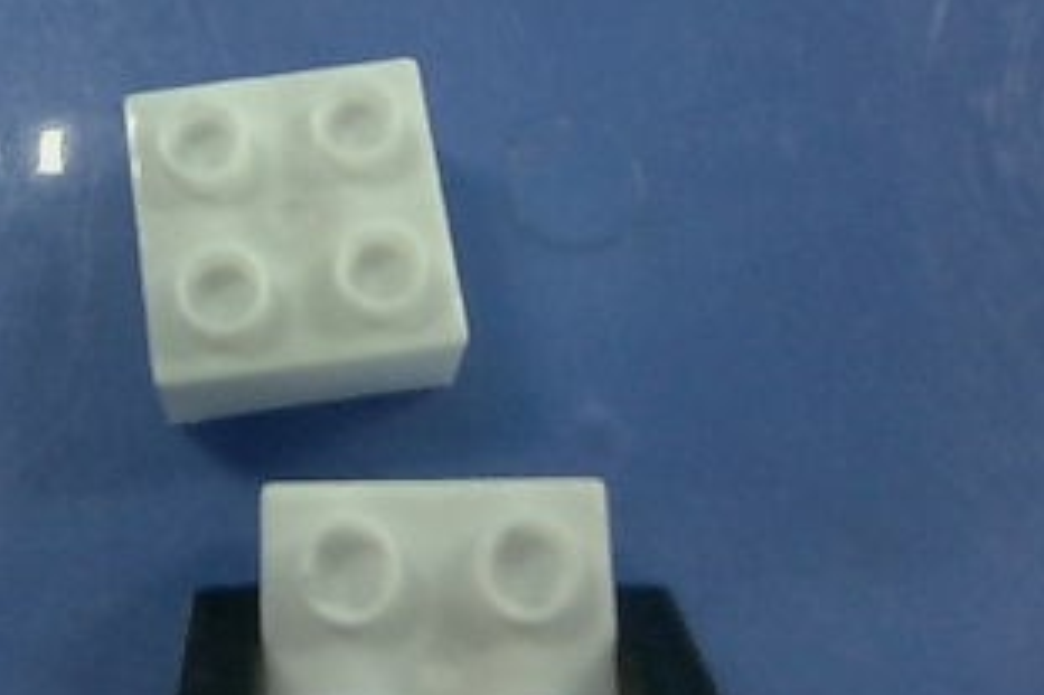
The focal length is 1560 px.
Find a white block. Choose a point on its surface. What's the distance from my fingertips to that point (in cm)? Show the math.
Where the fingertips would meet: at (430, 686), depth ≈ 16.0 cm
White block: at (438, 612), depth ≈ 13.7 cm
Ahead = object depth − fingertip depth = 13.7 − 16.0 = -2.3 cm
Right of the fingertips ≈ -0.1 cm
Down from the fingertips ≈ -1.5 cm
Total distance = √(ahead² + right² + down²) = √((-2.3)² + (-0.1)² + (-1.5)²) = 2.7 cm
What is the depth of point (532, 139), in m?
0.18
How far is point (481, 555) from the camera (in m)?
0.14
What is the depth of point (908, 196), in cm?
18.3
